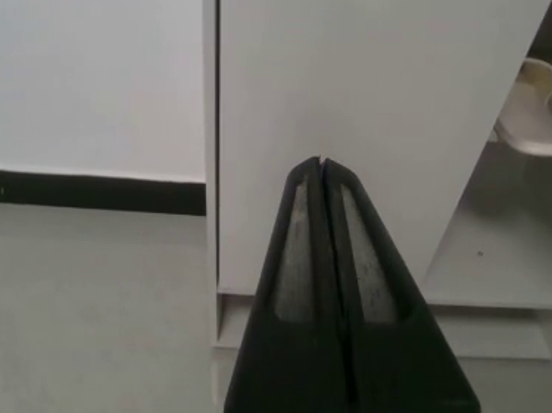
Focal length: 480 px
I need to know which is nearer the camera, the surface at <234, 252> or the surface at <326, 47>. Answer in JSON.
=> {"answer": "surface at <326, 47>"}
Say whether the surface at <234, 306> is located less than 2 meters from the camera that shot this. Answer in JSON.
=> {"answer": true}
What's the depth of the surface at <273, 127> in this frame (m)? Answer in JSON.
=> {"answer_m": 0.412}
depth from camera for the surface at <452, 282>
Answer in m. Answer in JSON.
=> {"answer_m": 0.639}
